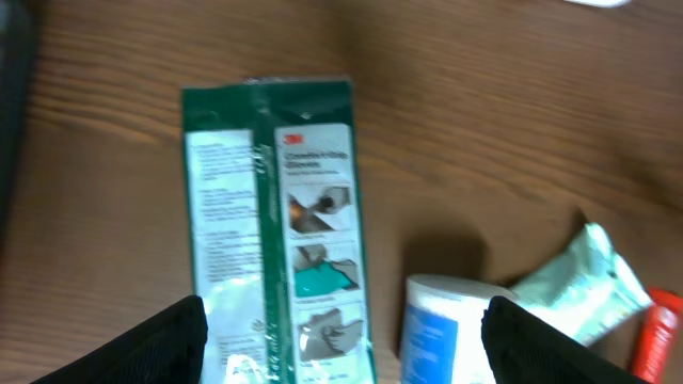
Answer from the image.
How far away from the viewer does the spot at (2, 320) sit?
25.3 cm
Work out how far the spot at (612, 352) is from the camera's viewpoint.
31.3 cm
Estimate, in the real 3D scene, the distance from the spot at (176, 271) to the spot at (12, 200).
13.3 cm
